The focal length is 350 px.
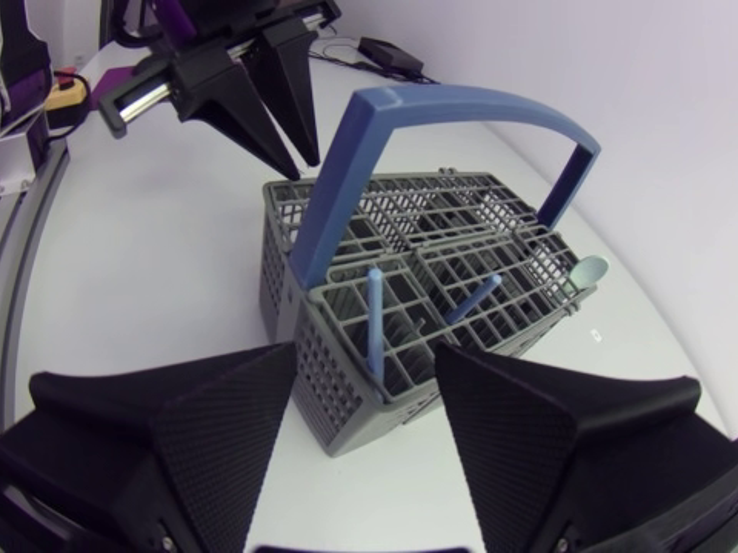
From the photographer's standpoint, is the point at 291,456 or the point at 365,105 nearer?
the point at 365,105

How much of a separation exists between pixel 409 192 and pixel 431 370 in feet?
0.437

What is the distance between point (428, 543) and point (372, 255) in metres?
0.202

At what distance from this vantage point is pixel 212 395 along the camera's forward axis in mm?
63

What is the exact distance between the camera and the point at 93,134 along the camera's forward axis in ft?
1.192

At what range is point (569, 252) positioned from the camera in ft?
0.822

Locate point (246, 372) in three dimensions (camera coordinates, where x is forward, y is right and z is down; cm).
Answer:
(7.9, -2.9, 2.3)

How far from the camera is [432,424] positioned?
0.842ft

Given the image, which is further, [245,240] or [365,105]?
[245,240]

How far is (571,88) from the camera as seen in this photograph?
586 millimetres

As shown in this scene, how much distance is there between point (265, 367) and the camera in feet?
0.298

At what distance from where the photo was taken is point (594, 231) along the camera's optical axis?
605mm

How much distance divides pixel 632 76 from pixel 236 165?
72.8cm

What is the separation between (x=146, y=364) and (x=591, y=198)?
77.8 centimetres

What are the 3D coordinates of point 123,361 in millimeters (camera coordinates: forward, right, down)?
(210, -183, 67)

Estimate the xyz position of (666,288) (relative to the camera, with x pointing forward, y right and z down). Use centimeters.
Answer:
(48.6, 56.5, 3.1)

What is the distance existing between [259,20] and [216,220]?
8.83 inches

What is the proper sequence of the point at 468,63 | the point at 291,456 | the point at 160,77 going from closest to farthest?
the point at 160,77 < the point at 291,456 < the point at 468,63

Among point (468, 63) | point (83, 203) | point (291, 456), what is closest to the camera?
point (291, 456)

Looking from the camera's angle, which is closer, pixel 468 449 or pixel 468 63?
pixel 468 449

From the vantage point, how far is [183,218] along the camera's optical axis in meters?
0.320

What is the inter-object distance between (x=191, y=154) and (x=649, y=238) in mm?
782

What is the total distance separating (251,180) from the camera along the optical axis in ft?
1.276
